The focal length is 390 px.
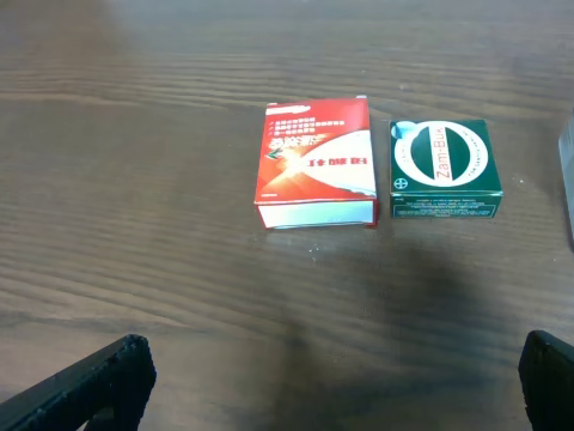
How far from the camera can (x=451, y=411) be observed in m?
0.172

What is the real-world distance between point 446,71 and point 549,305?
0.207 metres

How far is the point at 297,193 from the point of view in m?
0.227

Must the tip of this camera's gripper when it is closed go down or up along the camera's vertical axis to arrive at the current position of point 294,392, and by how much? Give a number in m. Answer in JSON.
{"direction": "down", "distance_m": 0.053}

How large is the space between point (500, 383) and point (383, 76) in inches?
9.72

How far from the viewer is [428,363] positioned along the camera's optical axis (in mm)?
186

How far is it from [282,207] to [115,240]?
0.391 ft

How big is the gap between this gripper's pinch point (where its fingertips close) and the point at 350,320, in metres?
0.117

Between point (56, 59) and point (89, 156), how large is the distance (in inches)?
6.86

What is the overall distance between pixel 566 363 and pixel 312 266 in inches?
6.45

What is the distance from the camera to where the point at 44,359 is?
0.228 m

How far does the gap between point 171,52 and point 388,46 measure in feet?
0.699

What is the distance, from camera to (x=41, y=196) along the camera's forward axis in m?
0.307

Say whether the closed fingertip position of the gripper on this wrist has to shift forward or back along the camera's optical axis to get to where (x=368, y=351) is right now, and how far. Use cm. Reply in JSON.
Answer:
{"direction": "forward", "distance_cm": 10.0}

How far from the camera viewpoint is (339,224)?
0.786ft

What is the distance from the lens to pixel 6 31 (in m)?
0.484

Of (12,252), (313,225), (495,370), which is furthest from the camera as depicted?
(12,252)

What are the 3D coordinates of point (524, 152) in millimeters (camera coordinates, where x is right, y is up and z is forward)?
(162, 43, 248)

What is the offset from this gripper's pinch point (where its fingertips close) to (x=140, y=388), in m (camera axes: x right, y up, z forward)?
(-0.043, -0.007, 0.000)

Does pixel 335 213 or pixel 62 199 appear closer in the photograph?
pixel 335 213

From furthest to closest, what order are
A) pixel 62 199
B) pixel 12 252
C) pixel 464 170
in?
1. pixel 62 199
2. pixel 12 252
3. pixel 464 170

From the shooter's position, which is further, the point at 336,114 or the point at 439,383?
the point at 336,114

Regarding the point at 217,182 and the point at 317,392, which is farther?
the point at 217,182

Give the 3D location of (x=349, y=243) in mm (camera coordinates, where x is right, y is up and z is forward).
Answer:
(39, -17, 234)

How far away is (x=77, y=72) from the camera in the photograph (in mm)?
404

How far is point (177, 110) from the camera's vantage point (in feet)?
1.117

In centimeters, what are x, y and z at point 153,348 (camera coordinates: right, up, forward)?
(-7.2, -7.3, 21.9)
